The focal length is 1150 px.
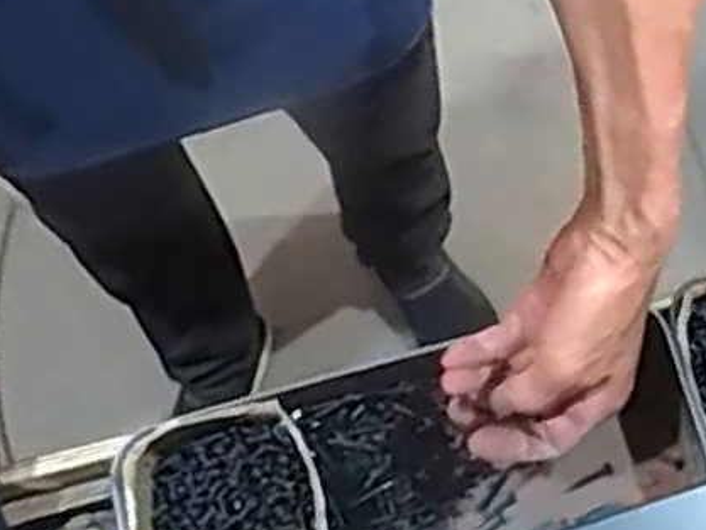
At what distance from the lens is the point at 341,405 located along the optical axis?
0.686 metres

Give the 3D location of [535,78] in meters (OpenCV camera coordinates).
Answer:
(0.211, -0.216, 1.318)

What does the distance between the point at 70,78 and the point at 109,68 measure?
0.071 ft

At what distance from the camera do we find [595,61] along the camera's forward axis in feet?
1.612

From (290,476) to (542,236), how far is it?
2.289ft

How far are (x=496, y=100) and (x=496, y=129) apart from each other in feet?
0.111

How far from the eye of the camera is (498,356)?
0.616 metres

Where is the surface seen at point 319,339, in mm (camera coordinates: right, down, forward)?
(-35, 83, 1317)

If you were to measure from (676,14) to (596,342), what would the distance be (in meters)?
0.164

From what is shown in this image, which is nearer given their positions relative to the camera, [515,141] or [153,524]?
[153,524]

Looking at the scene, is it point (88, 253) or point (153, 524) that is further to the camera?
point (88, 253)

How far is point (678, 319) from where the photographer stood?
0.635 metres

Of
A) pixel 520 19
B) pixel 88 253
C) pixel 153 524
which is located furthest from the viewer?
pixel 520 19

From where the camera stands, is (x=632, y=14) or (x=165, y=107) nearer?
(x=632, y=14)

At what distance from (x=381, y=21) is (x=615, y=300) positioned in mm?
304

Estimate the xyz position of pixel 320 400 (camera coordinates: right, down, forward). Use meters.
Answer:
(-0.017, 0.077, 0.674)

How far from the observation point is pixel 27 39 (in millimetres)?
656

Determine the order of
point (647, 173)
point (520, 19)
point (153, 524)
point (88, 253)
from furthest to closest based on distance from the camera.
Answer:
1. point (520, 19)
2. point (88, 253)
3. point (153, 524)
4. point (647, 173)

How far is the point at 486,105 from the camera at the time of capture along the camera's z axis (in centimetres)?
133.3

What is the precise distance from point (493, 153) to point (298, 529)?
0.743 metres

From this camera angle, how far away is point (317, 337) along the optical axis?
132.0cm

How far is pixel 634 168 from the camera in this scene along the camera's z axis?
0.512 m

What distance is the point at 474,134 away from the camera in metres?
1.332
